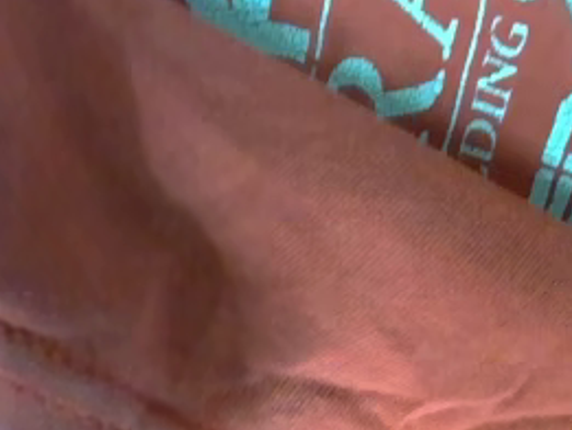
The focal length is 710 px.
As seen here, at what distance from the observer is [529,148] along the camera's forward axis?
147 millimetres

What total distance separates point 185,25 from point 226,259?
0.044 meters

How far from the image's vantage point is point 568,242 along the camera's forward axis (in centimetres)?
14.4

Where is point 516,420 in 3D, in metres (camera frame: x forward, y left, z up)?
(0.148, -0.051, -0.045)

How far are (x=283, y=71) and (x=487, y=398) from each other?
7.9 cm

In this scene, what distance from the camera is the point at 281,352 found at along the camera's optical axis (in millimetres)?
143

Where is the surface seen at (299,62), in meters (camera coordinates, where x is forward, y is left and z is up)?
(0.142, -0.003, 0.029)

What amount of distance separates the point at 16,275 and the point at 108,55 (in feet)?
0.138

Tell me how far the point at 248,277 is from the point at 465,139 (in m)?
0.053

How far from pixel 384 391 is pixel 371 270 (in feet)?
0.086

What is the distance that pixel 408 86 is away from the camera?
0.474 ft

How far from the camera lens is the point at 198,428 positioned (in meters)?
0.141

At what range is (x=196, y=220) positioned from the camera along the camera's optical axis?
0.463 feet

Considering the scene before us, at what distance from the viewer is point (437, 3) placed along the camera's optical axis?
0.142 metres

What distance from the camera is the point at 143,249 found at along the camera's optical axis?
5.52 inches

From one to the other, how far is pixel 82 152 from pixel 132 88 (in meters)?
0.015

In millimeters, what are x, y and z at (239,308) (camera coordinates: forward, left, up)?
(143, 8, -18)

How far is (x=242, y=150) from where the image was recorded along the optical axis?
0.452 ft
